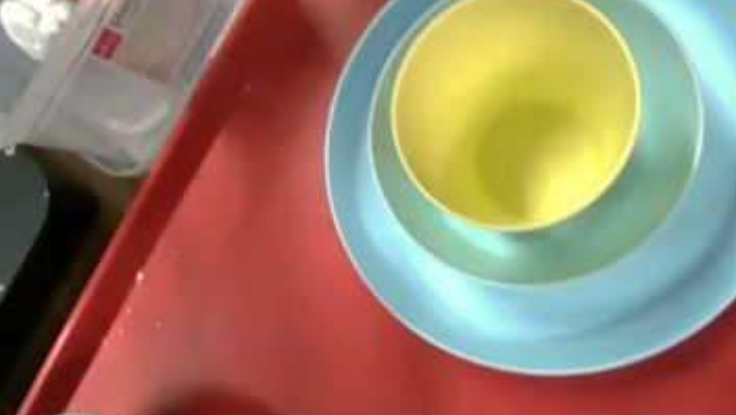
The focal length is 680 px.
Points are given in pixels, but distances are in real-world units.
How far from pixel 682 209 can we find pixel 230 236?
20.5cm

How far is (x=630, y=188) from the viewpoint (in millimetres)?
231

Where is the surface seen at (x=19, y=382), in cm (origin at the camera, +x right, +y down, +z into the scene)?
(-19.2, 9.6, 36.7)

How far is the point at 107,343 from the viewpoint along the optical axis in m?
0.350

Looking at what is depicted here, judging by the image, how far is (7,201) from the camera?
38.2 centimetres

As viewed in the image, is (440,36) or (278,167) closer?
(440,36)

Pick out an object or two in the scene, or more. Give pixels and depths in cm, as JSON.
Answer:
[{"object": "small pale blue bowl", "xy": [664, 157], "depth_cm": 23.1}]

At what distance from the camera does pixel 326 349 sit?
0.314 metres

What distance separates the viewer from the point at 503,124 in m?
0.282

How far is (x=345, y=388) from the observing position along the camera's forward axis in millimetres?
309

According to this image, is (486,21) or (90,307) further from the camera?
(90,307)

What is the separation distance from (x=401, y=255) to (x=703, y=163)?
128 mm

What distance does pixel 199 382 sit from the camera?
1.087 ft

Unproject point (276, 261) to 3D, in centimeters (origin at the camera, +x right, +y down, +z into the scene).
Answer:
(-4.4, 2.6, 32.7)

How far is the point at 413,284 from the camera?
0.295 meters

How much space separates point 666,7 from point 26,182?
1.115 ft

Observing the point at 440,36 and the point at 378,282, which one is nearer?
the point at 440,36

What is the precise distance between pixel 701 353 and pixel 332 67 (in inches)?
8.08
